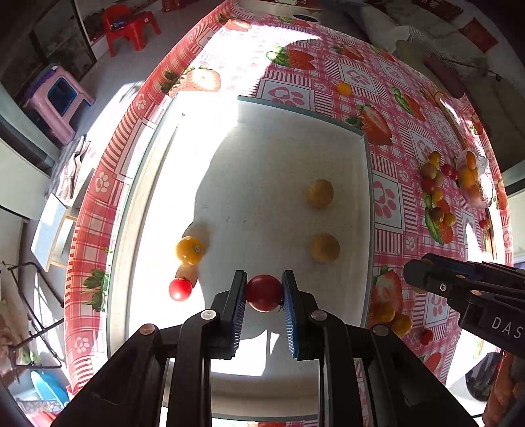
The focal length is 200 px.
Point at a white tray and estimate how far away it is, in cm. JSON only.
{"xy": [262, 157], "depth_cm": 19.6}
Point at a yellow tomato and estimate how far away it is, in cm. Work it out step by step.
Location: (189, 250)
Endpoints: (176, 244), (202, 258)
Apparent size = sqrt((202 - 176)^2 + (258 - 244)^2) = 30 px
Physical size: about 2.3 cm
Distance from the camera = focal length * physical size / apparent size = 200 * 2.3 / 30 = 15.3 cm
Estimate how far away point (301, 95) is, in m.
0.234
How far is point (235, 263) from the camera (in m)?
0.168
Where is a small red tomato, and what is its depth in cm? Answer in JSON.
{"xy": [179, 289], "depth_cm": 14.0}
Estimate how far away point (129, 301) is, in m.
0.146
